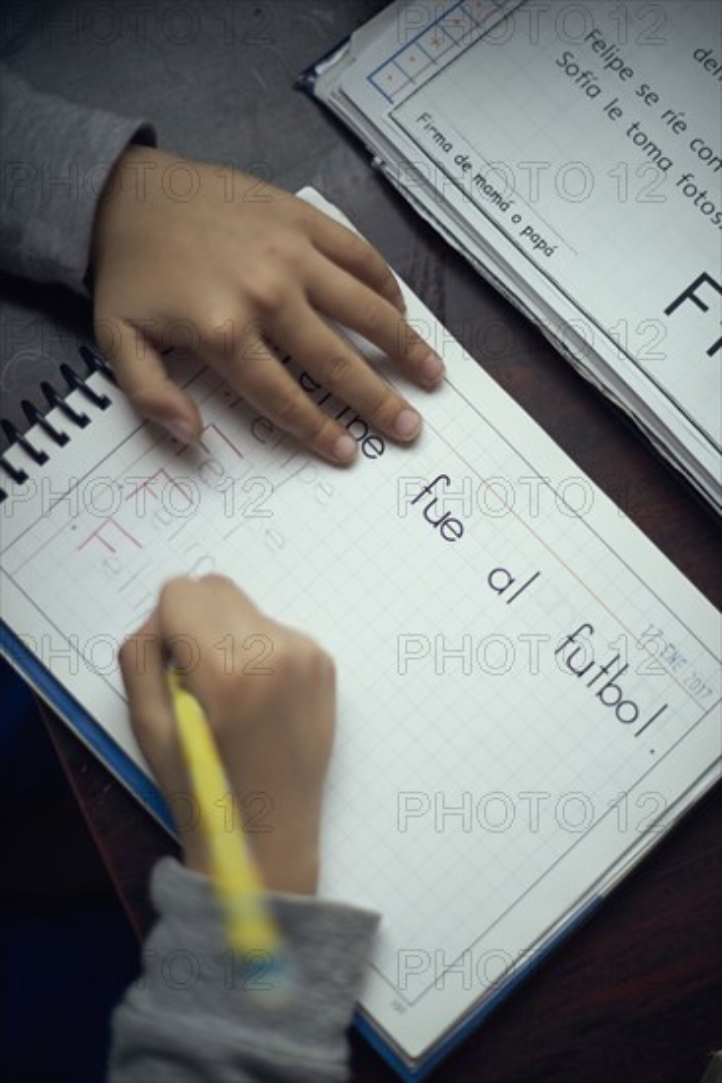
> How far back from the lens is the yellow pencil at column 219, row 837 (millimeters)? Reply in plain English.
Seen from the camera, the yellow pencil at column 219, row 837 lies at a depth of 532 mm.
